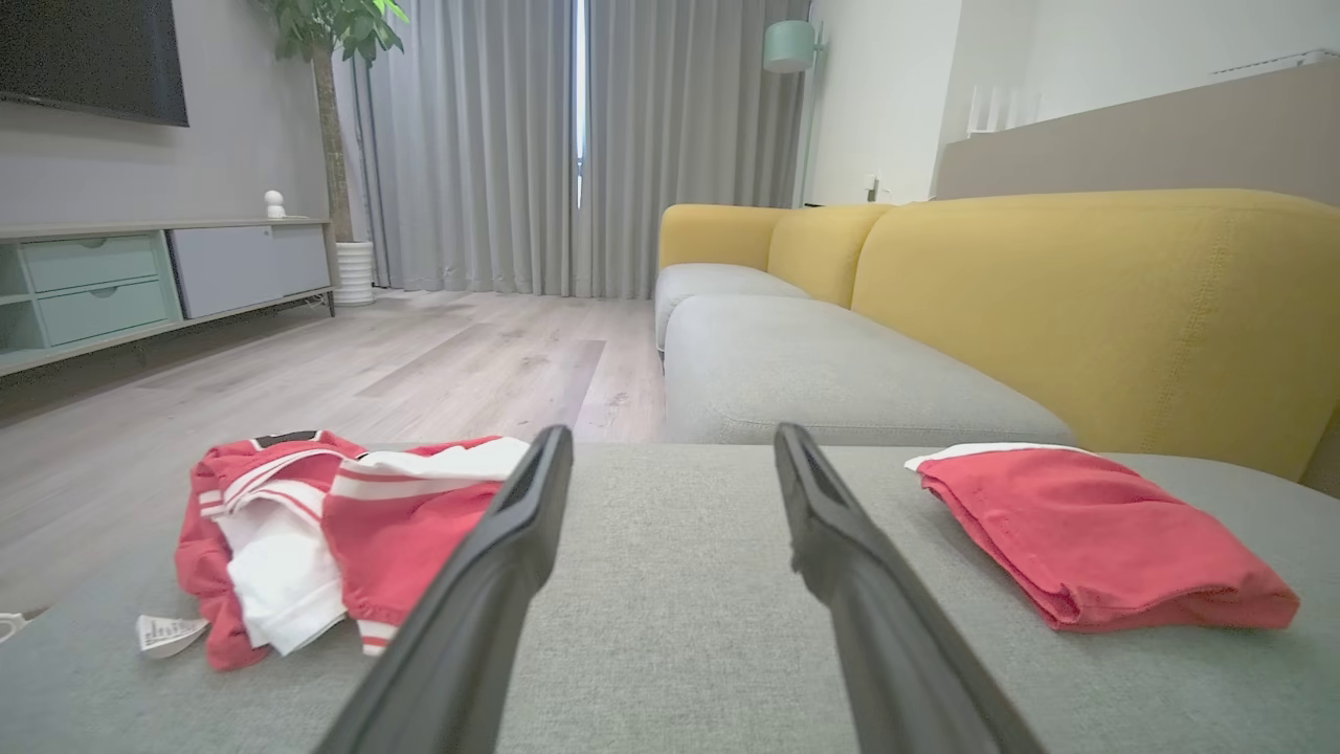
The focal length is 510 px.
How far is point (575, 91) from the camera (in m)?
3.363
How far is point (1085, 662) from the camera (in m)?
0.248
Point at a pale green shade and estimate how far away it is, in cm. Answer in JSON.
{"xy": [790, 45], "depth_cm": 281.7}
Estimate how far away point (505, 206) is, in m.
3.561
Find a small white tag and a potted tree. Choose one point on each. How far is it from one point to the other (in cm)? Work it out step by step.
Small white tag: pixel (169, 630), depth ≈ 23.7 cm
Potted tree: pixel (331, 126), depth ≈ 274.2 cm
Offset in the image plane ≈ 229.2 cm
Depth offset = 274.2 - 23.7 = 250.5 cm
Distance = √(offset in the image plane² + depth offset²) = √(229.2² + 250.5²) = 339.5 cm
